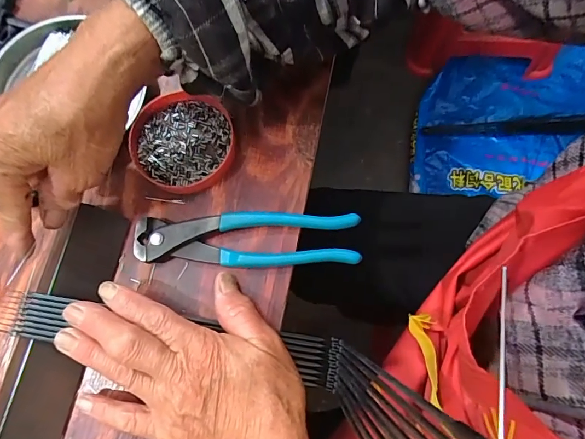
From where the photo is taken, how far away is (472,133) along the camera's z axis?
43.64 inches

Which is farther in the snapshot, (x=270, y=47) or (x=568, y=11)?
(x=270, y=47)

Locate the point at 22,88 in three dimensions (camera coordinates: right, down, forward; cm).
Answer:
(-14.4, -7.0, 21.3)

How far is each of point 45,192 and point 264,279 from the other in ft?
0.512

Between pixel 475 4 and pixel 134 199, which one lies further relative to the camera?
pixel 134 199

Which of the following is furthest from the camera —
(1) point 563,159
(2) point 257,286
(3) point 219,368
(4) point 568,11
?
(2) point 257,286

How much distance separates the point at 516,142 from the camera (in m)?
1.086

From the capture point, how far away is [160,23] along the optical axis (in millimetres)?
208

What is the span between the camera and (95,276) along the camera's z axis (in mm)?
300

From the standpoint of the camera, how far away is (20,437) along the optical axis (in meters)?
0.266

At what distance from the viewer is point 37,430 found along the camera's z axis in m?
0.272

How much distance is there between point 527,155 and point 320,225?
100.5 centimetres

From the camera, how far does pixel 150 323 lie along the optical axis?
25.8 centimetres

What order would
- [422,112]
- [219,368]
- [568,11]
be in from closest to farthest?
1. [568,11]
2. [219,368]
3. [422,112]

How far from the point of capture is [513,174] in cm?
103.9

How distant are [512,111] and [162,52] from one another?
44.15 inches

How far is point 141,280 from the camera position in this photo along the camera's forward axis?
301mm

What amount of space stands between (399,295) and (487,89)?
2.962ft

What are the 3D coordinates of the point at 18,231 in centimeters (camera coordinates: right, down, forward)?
(-17.4, 0.8, 25.3)

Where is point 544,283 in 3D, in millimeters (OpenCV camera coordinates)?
(120, 30, 190)

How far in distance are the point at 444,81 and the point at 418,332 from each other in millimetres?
934

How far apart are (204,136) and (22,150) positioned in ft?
0.445

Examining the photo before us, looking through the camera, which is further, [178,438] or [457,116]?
[457,116]
